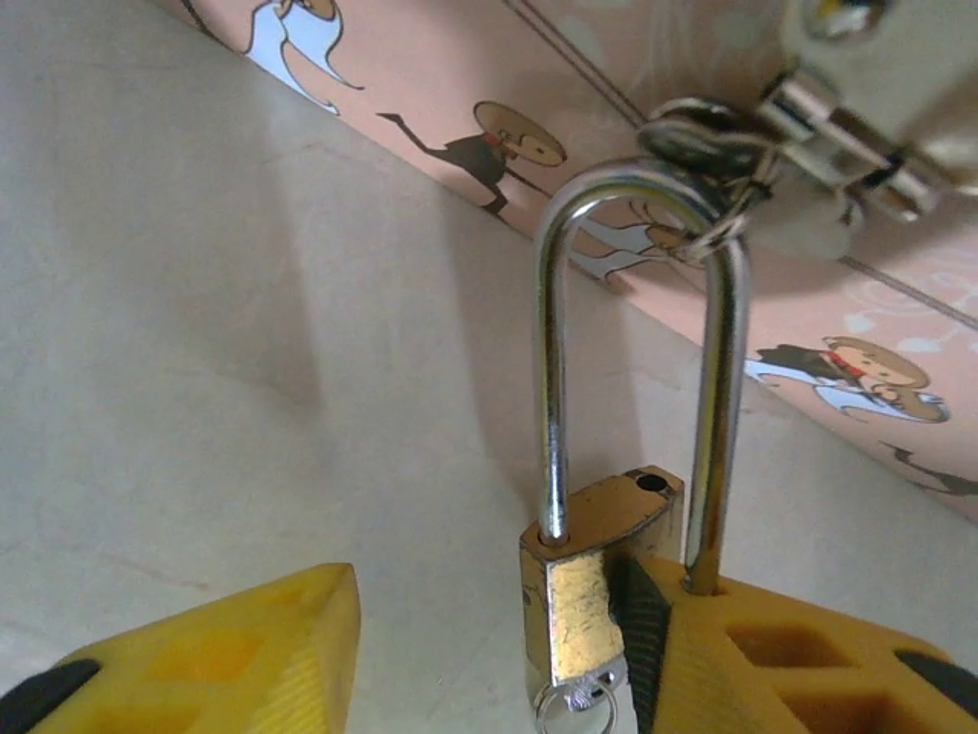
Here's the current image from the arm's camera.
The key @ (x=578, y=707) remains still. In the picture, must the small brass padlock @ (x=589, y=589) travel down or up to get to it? Down.
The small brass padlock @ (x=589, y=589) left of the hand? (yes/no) No.
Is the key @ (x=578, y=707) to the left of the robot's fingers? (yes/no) No.
